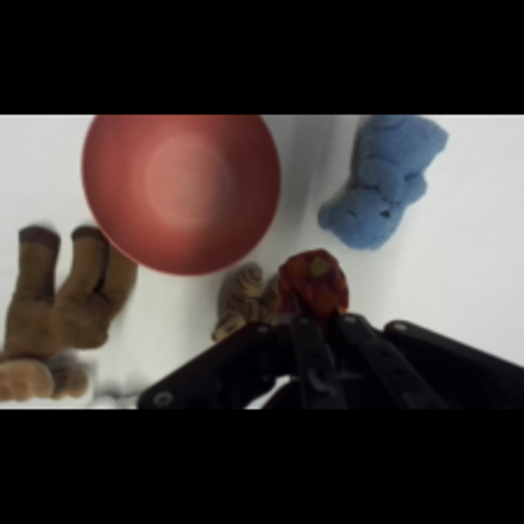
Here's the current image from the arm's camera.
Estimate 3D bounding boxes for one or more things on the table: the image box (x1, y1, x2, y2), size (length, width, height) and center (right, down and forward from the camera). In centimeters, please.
- blue stuffed bear: [320, 115, 449, 250]; [14.1, 7.7, 6.6]; [12.3, -8.4, 30.2] cm
- red bowl: [84, 115, 281, 276]; [17.5, 15.7, 5.3]; [-7.5, -7.1, 29.3] cm

